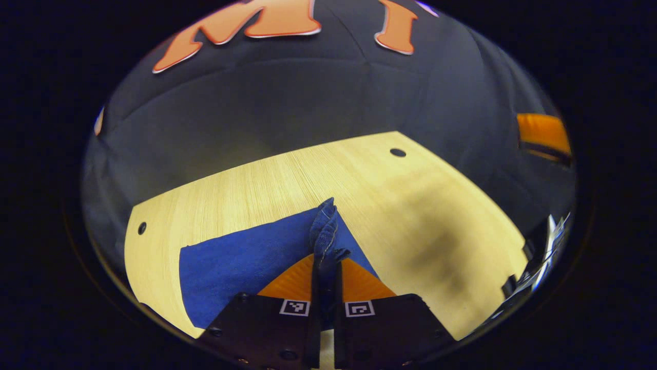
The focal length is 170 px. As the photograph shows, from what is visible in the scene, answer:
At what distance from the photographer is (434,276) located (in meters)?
0.198

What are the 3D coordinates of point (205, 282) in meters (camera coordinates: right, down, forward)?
(-0.197, 0.172, 0.166)

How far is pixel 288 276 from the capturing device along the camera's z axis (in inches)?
3.78

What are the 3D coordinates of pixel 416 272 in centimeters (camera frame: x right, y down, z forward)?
(14.7, 15.7, 21.0)

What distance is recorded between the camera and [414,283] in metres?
0.195

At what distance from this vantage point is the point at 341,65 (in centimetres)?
27.5

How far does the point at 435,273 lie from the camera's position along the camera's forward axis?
0.202 metres

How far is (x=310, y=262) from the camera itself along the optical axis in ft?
0.398

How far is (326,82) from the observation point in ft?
1.041

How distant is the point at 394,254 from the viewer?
0.238 m

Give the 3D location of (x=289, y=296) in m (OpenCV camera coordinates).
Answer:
(-0.021, 0.068, 0.070)

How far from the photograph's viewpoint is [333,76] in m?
0.303
